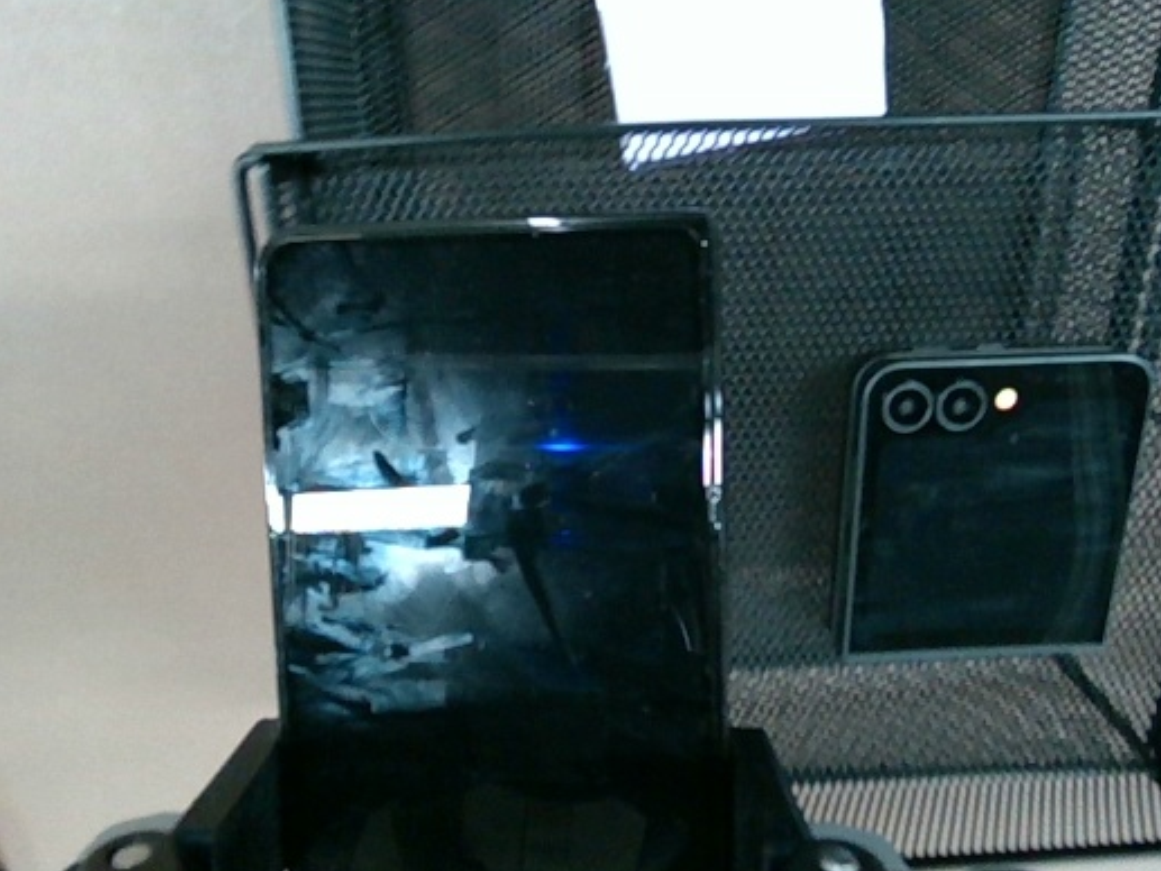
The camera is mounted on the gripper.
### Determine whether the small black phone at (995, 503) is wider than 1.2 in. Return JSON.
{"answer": true}

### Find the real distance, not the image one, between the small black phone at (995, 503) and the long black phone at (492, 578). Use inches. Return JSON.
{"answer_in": 5.8}

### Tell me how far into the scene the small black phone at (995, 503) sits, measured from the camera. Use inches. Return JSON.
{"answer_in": 8.7}

